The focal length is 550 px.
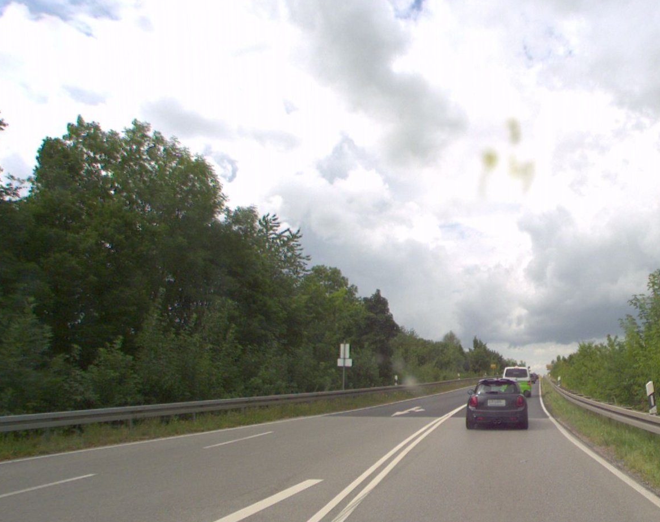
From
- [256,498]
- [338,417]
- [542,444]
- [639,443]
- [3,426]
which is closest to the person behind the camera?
[256,498]

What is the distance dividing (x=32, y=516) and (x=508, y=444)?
7912 millimetres

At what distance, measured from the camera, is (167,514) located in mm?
6660

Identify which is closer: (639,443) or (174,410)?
(639,443)

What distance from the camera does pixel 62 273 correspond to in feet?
73.8

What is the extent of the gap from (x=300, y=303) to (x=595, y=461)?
29195 mm

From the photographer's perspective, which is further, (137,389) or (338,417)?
(338,417)

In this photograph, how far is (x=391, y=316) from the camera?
122ft

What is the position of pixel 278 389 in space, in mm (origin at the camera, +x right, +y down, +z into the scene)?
(-1958, 5130, 23217)

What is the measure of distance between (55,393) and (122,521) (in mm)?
10993

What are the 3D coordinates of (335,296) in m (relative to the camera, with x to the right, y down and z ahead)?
(0.67, 2.90, 46.81)

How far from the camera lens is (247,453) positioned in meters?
11.6

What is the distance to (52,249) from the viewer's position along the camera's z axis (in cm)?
2360

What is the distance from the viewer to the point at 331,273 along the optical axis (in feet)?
165

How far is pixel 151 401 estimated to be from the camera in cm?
1872

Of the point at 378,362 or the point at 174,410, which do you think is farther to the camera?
the point at 378,362

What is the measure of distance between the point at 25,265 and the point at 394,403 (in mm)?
14697

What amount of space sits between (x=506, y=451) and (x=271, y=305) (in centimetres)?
2313

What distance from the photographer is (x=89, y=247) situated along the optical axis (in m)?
23.0

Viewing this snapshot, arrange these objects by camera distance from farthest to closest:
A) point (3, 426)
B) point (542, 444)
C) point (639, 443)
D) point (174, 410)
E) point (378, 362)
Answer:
point (378, 362), point (174, 410), point (3, 426), point (542, 444), point (639, 443)

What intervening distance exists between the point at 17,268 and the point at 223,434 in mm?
9112

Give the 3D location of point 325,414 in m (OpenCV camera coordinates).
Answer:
(-0.16, 5.65, 20.98)

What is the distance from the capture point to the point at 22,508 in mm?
7720
